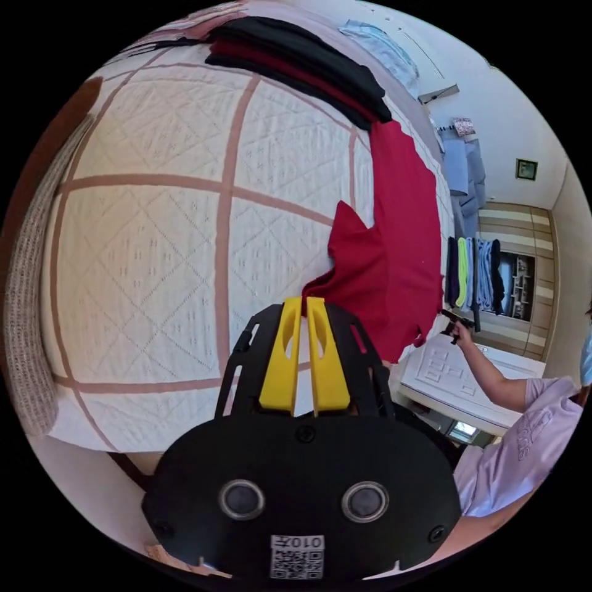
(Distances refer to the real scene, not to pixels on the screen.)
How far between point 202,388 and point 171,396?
3.9 centimetres

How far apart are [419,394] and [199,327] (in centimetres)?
343.6

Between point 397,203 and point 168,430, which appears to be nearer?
point 168,430

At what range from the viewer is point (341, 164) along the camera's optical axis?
0.23m

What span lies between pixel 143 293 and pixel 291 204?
0.19m

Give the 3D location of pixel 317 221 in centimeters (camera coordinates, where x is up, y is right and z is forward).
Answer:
(10.8, 2.5, 21.7)

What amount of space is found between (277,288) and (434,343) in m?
3.10

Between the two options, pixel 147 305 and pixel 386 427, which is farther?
pixel 147 305

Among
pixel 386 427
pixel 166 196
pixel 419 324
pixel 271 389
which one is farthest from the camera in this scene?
pixel 419 324

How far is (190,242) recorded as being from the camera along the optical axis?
140 mm

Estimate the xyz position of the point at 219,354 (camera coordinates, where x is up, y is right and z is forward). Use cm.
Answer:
(-5.7, -8.5, 17.0)

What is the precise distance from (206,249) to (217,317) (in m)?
0.07

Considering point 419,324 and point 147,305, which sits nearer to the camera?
point 147,305

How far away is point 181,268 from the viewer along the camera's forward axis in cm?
13.9

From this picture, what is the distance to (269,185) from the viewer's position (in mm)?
174

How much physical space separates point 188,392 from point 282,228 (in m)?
0.22

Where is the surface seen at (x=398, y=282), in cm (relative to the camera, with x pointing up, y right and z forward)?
(4.2, 22.6, 35.4)

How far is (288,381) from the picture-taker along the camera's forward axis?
0.229ft

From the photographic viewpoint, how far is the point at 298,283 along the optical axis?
213mm

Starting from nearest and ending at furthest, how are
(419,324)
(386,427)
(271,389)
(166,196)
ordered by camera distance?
1. (386,427)
2. (271,389)
3. (166,196)
4. (419,324)

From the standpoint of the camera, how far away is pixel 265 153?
0.16 m

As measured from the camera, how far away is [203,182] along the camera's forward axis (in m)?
0.13

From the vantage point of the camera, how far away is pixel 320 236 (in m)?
0.22
